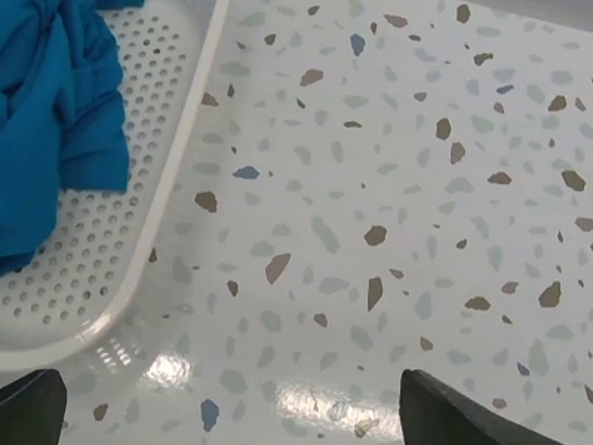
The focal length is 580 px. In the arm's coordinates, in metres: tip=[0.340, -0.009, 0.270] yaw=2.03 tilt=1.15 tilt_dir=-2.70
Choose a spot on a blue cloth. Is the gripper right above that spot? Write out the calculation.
Blue cloth: at (6, 117)
Going straight down, the gripper lands at: (228, 436)
Gap right in the picture: about -0.143 m
Gap up in the picture: about 0.188 m
Picture right, in the arm's axes = (cos(yaw), sin(yaw)) = (cos(2.03), sin(2.03)) = (-0.443, 0.896)
Picture up, in the arm's axes = (-sin(yaw), cos(yaw)) = (-0.896, -0.443)
Move = gap right * picture right + gap up * picture up = -0.143 * (-0.443, 0.896) + 0.188 * (-0.896, -0.443) = (-0.105, -0.211) m
Goal = tip + move = (0.340, -0.009) + (-0.105, -0.211) = (0.235, -0.220) m
Distance to move = sqrt((-0.105)^2 + (-0.211)^2) = 0.236 m
Lined up (within 0.02 m)? 0.236 >= 0.02, so no
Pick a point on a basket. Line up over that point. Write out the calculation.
Basket: at (36, 315)
Going straight down, the gripper lands at: (228, 436)
Gap right in the picture: about -0.136 m
Gap up in the picture: about 0.082 m
Picture right, in the arm's axes = (cos(yaw), sin(yaw)) = (cos(2.03), sin(2.03)) = (-0.443, 0.896)
Picture up, in the arm's axes = (-sin(yaw), cos(yaw)) = (-0.896, -0.443)
Move = gap right * picture right + gap up * picture up = -0.136 * (-0.443, 0.896) + 0.082 * (-0.896, -0.443) = (-0.013, -0.158) m
Goal = tip + move = (0.340, -0.009) + (-0.013, -0.158) = (0.327, -0.167) m
Distance to move = sqrt((-0.013)^2 + (-0.158)^2) = 0.159 m
Already lined up (within 0.02 m)? 0.159 >= 0.02, so no
